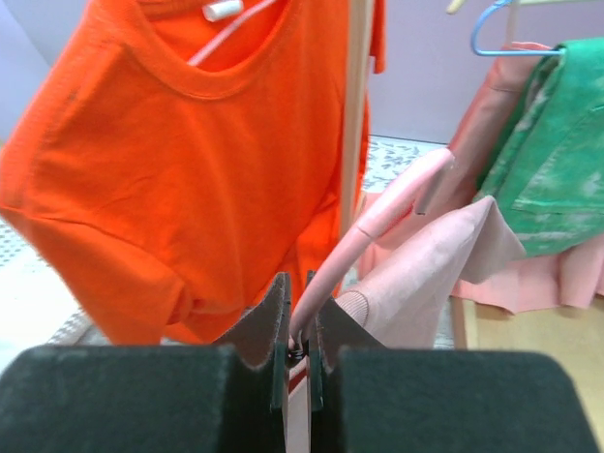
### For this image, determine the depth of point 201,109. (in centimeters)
28.5 centimeters

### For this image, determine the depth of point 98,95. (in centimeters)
21.1 centimeters

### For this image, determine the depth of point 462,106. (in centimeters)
69.4 centimeters

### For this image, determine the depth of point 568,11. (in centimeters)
52.5 centimeters

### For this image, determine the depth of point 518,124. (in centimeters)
37.1 centimeters

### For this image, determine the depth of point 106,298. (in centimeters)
27.2 centimeters

